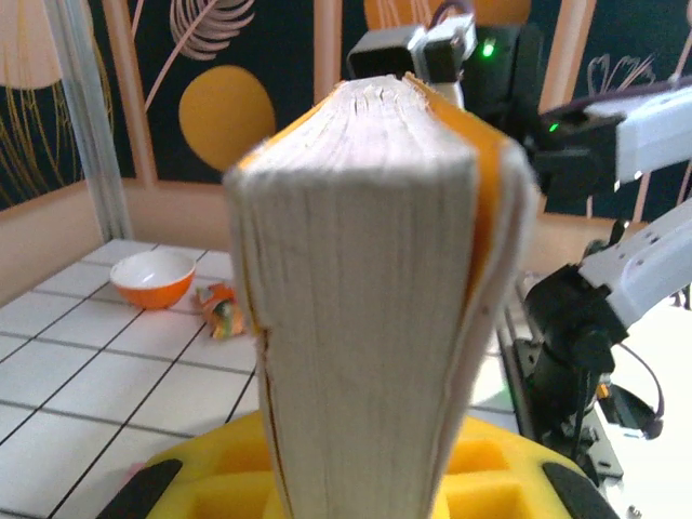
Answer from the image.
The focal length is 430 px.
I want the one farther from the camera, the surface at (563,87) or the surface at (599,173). the surface at (563,87)
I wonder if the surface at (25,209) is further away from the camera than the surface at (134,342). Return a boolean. true
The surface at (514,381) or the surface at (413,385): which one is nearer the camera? the surface at (413,385)
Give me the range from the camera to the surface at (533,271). roughly 75.8 centimeters
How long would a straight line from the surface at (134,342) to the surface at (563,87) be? roughly 71.2 centimeters
